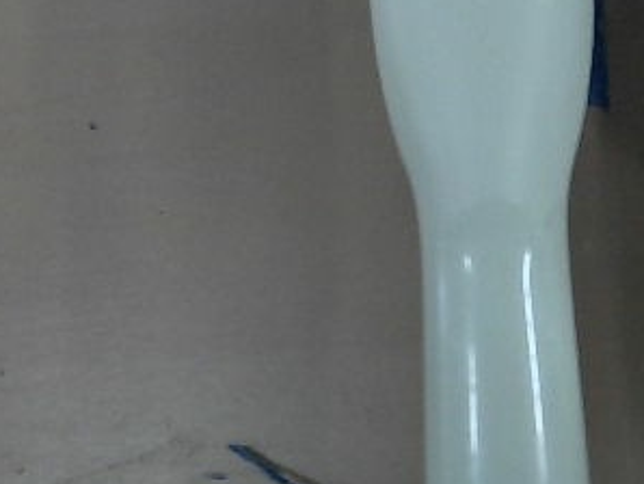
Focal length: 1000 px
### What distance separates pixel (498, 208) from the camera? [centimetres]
14.0 cm

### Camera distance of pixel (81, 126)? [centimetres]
32.4 cm

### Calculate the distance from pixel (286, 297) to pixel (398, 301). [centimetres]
3.4 cm

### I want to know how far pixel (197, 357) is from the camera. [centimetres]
31.1 cm

